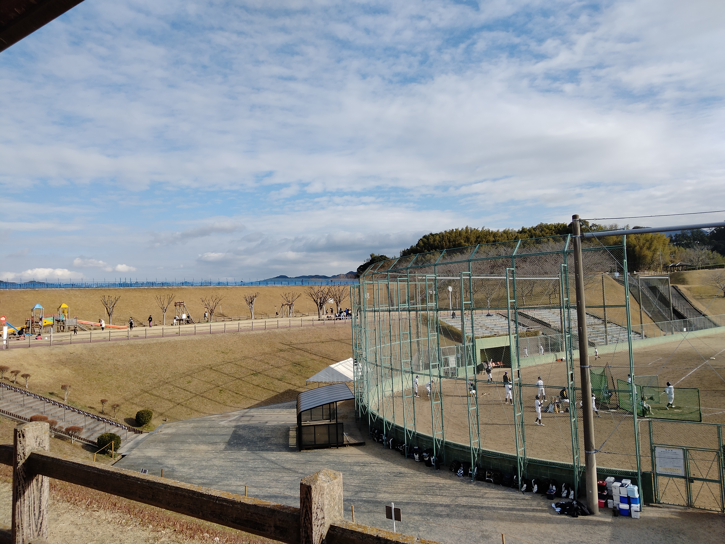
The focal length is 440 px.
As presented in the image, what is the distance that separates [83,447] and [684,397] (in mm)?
28706

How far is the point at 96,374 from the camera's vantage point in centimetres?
3020

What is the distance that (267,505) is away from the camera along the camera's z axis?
8.37ft

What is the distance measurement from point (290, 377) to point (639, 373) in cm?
2416

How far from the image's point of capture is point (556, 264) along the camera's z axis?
3209 cm

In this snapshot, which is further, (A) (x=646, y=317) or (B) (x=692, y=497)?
(A) (x=646, y=317)

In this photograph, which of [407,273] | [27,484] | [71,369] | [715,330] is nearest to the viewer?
[27,484]

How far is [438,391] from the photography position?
28672mm

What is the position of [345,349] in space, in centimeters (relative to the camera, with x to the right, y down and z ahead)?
(-160, 738, 4256)

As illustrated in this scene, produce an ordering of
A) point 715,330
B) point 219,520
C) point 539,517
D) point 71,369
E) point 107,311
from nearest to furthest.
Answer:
point 219,520
point 539,517
point 71,369
point 715,330
point 107,311

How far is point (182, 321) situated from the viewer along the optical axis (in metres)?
53.8

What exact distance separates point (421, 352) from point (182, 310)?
38218 millimetres

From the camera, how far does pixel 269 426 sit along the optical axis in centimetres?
2550

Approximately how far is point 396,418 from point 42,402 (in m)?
19.4

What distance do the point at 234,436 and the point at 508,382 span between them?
14.7 metres

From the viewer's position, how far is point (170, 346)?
35781 mm

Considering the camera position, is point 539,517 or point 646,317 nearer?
point 539,517

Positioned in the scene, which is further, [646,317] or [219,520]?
[646,317]

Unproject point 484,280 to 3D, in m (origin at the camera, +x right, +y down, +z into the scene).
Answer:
(11.89, 0.86, 43.38)

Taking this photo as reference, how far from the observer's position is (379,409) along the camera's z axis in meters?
23.9

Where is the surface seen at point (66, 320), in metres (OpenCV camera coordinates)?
(-28.07, 4.56, 42.16)

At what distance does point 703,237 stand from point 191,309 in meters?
59.3

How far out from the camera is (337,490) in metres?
2.46
